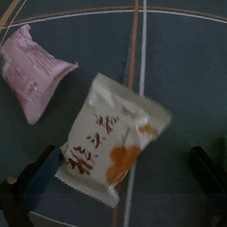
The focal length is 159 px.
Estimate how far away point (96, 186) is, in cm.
10.0
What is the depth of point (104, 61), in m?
0.140
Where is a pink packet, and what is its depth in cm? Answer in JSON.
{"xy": [32, 73], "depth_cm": 11.0}
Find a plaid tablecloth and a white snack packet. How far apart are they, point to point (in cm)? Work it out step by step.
Plaid tablecloth: pixel (211, 73), depth ≈ 12.9 cm
White snack packet: pixel (113, 141), depth ≈ 10.4 cm
Offset across the image ≈ 10.2 cm
Depth offset = 12.9 - 10.4 = 2.5 cm
Total distance = √(offset across the image² + depth offset²) = √(10.2² + 2.5²) = 10.5 cm
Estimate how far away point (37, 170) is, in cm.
7.3
